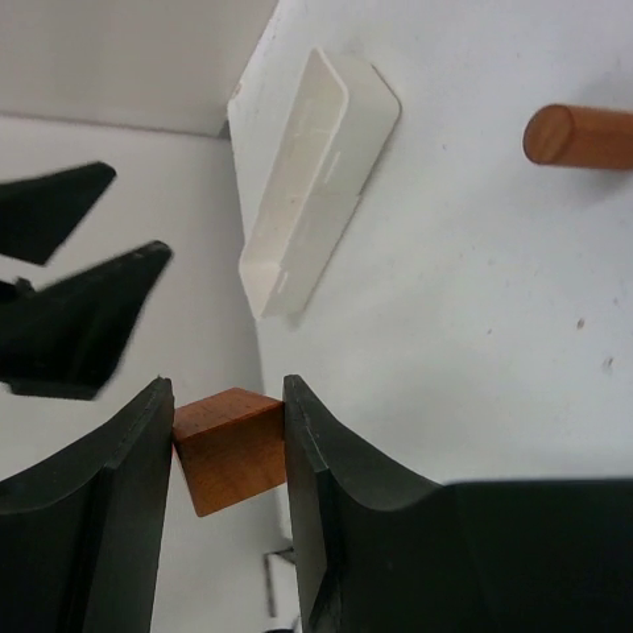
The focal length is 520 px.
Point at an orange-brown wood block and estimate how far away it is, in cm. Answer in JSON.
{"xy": [228, 434], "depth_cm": 13.5}
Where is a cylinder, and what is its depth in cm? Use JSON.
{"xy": [563, 135], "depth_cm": 24.2}
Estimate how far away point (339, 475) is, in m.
0.077
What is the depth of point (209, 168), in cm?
95.6
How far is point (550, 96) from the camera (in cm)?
31.1
